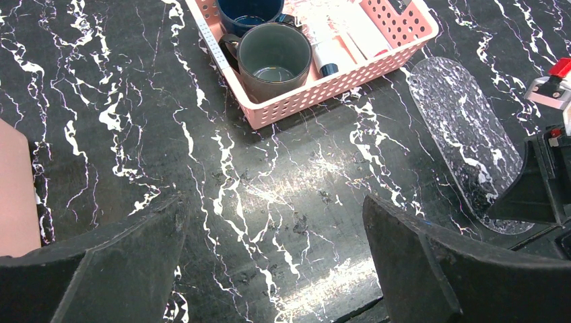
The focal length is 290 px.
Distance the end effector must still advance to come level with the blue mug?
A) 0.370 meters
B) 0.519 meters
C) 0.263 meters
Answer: A
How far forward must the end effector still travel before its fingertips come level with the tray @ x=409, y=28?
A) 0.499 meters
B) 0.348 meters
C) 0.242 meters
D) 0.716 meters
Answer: B
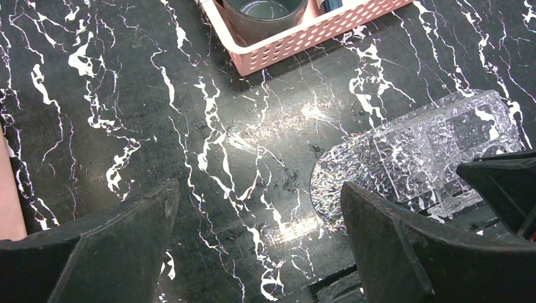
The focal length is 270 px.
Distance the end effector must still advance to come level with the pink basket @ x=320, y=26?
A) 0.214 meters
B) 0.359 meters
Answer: A
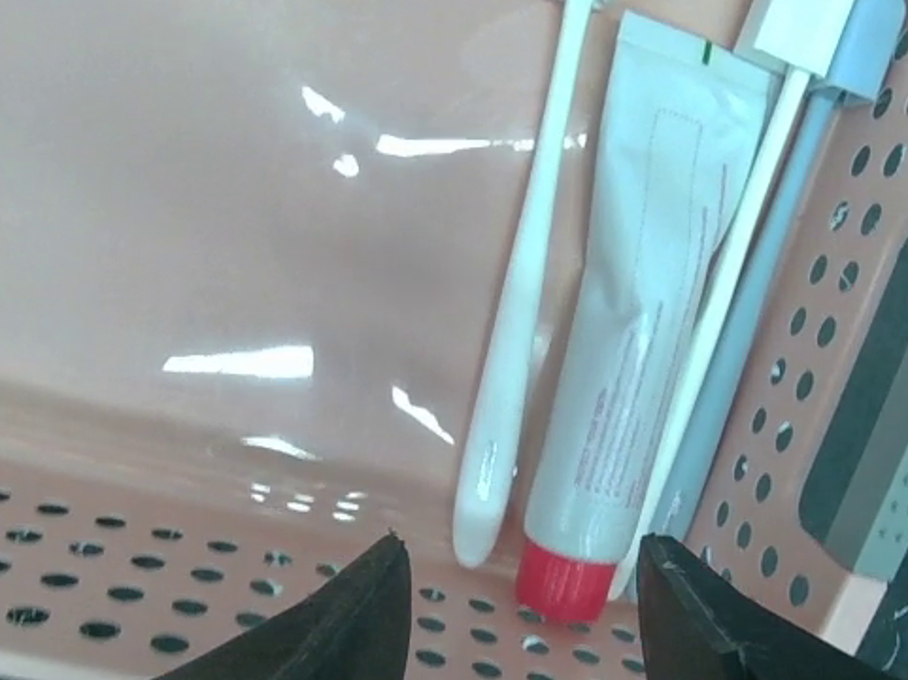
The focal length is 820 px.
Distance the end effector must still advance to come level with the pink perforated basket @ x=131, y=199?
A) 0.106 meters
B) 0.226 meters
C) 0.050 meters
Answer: A
